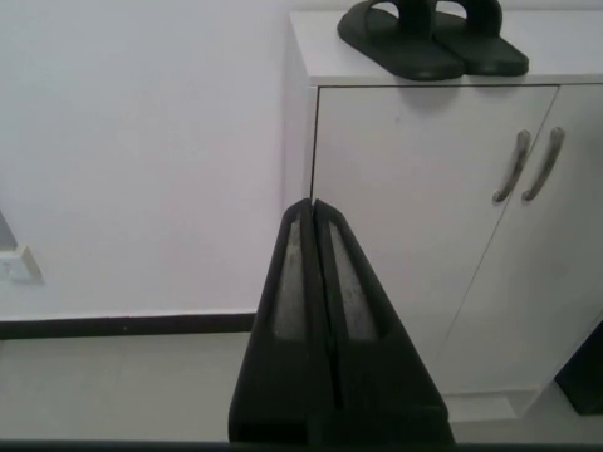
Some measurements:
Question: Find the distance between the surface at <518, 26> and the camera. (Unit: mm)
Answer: 606 mm

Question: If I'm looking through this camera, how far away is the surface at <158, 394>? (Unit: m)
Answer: 0.976 m

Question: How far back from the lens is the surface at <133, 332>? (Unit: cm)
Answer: 106.4 cm

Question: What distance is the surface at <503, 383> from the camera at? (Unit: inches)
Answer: 34.3 in

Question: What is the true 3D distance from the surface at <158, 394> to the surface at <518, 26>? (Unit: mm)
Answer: 1033 mm

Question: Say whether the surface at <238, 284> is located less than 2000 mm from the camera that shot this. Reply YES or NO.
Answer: YES

